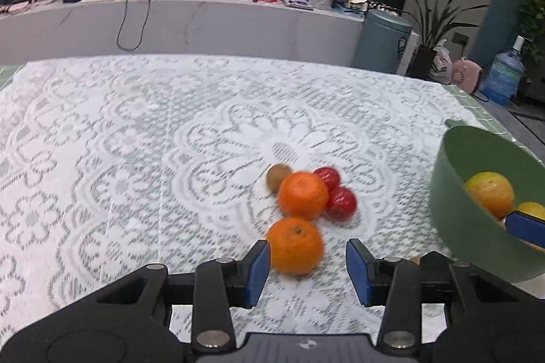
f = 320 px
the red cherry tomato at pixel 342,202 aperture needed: 3 cm
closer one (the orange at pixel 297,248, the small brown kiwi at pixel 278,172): the orange
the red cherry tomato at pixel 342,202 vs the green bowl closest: the green bowl
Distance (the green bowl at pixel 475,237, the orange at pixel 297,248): 15 cm
